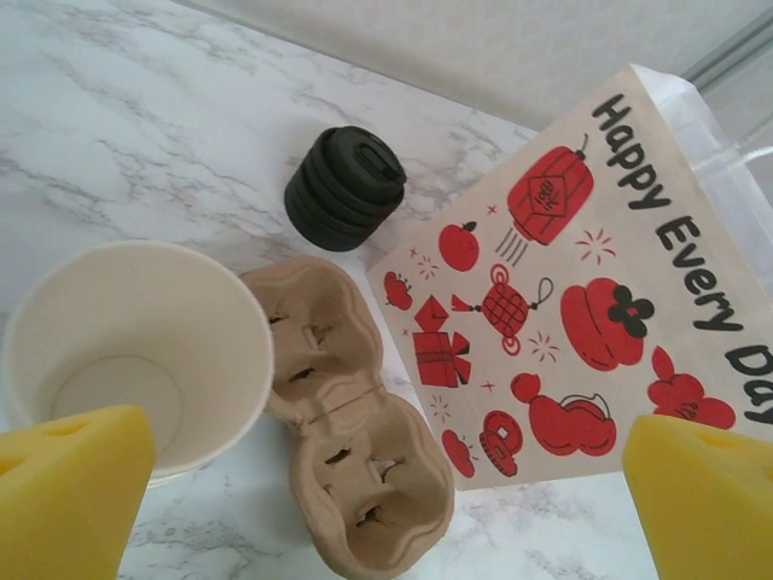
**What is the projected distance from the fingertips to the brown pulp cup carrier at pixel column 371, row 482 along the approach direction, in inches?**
I'd say 6.3 inches.

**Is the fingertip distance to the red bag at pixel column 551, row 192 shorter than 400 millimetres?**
Yes.

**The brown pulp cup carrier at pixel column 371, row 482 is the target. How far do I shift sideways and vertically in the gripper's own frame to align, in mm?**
The gripper should go 14 millimetres left and 219 millimetres down.

